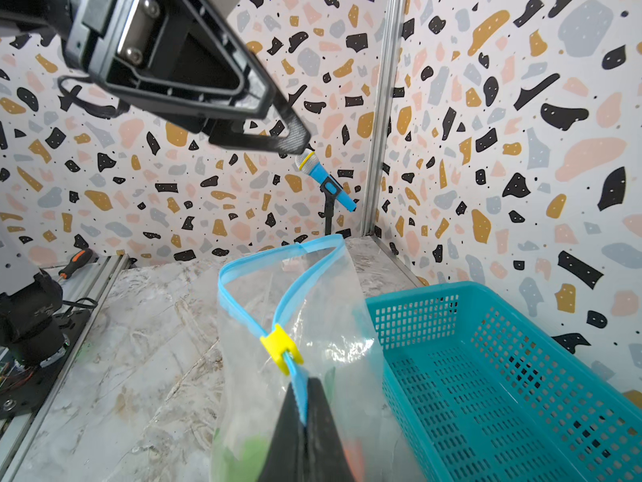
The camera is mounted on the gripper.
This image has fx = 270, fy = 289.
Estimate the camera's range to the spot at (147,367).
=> The spot at (147,367) sits about 0.440 meters away.
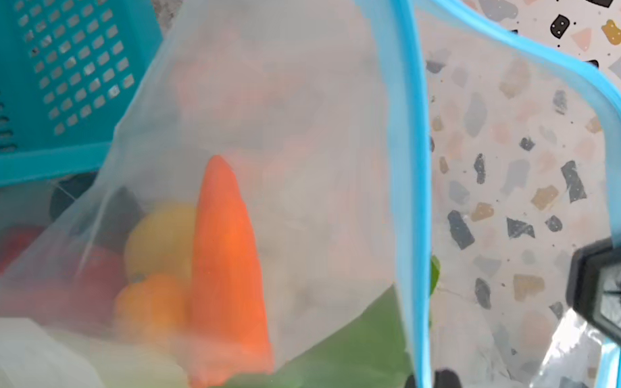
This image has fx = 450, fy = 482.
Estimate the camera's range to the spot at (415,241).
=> The spot at (415,241) sits about 0.067 meters away.
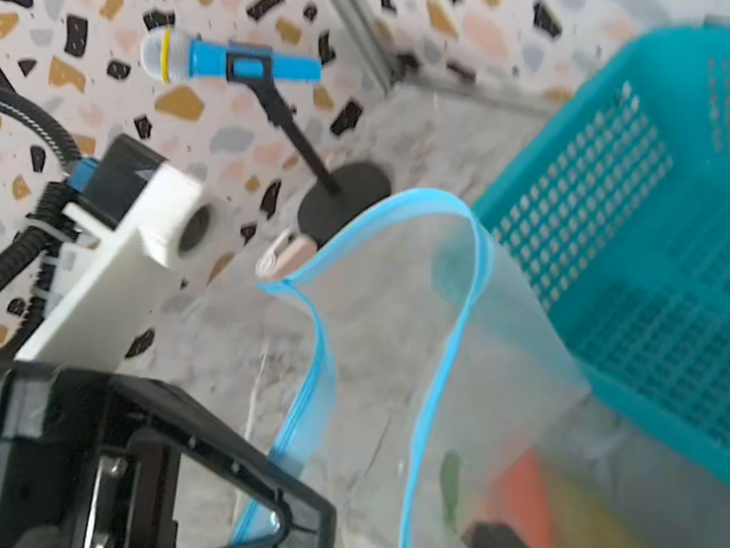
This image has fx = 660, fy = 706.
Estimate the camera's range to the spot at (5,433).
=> The spot at (5,433) sits about 0.183 meters away.
